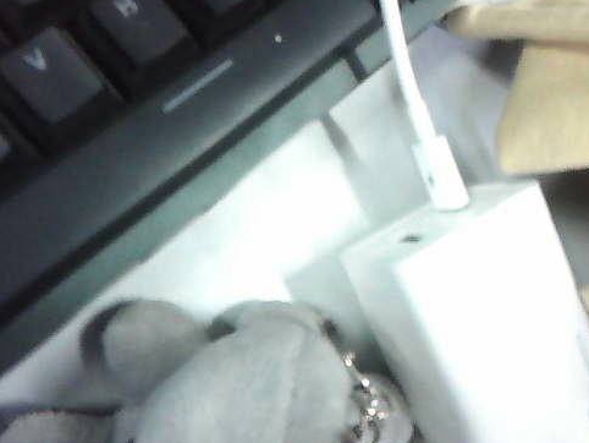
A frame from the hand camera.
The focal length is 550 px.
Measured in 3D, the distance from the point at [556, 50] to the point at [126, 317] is 11.8 centimetres.
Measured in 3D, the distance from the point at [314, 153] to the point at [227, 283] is 4.2 centimetres.
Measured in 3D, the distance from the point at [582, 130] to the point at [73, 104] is 10.1 centimetres.
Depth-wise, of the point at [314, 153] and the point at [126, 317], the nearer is the point at [126, 317].
